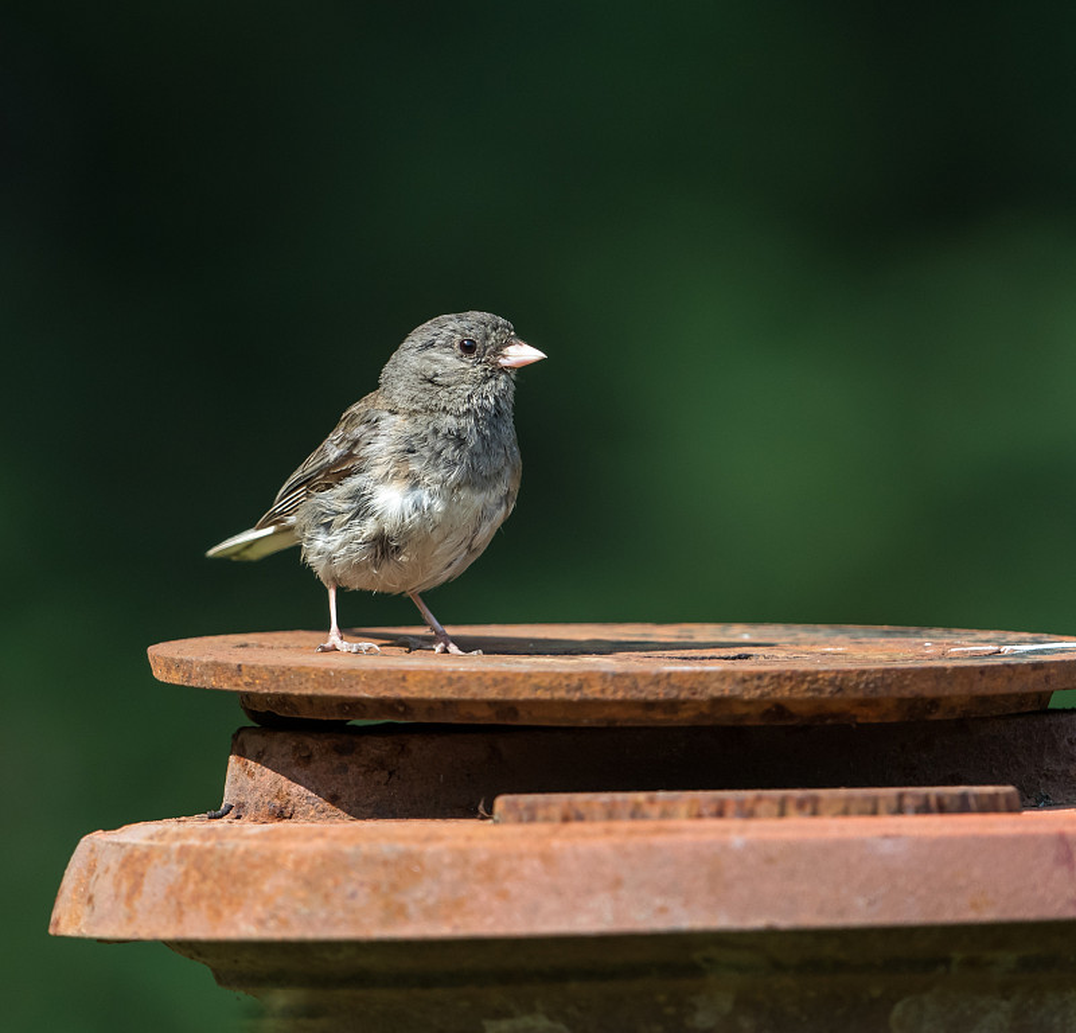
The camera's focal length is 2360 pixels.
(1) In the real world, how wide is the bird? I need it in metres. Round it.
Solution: 0.05
